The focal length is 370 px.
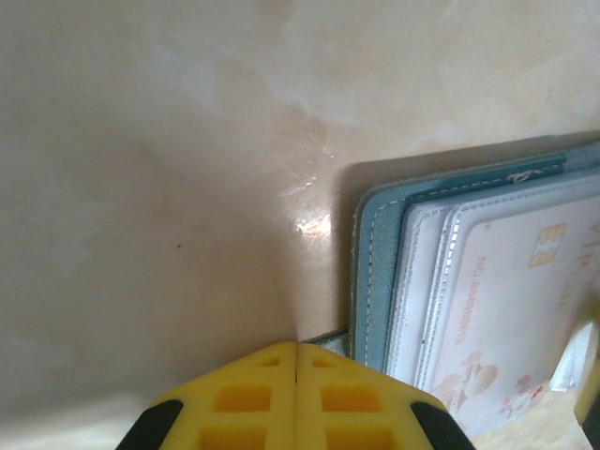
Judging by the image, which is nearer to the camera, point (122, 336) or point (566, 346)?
point (122, 336)

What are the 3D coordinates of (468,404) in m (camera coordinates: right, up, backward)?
(0.055, -0.056, -0.115)

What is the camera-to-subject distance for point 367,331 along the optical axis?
9.0cm

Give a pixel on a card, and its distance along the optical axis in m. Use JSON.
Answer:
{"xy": [525, 300], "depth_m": 0.098}

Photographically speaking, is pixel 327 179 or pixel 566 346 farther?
pixel 566 346

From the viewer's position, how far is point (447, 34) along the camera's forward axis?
69mm

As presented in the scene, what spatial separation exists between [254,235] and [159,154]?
24 millimetres

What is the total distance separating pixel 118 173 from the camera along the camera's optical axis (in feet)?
0.20

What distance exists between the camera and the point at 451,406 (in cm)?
11.2

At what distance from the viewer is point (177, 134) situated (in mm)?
61

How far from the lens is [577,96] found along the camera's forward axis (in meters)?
0.09

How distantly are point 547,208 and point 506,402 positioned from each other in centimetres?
7.5

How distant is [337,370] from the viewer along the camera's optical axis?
0.249ft

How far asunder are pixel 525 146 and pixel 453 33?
37mm

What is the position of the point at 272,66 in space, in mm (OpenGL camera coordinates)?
(-4, 27, -61)

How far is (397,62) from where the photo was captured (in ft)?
0.22

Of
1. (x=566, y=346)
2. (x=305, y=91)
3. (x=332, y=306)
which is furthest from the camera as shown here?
(x=566, y=346)

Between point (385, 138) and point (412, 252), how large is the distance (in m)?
0.03
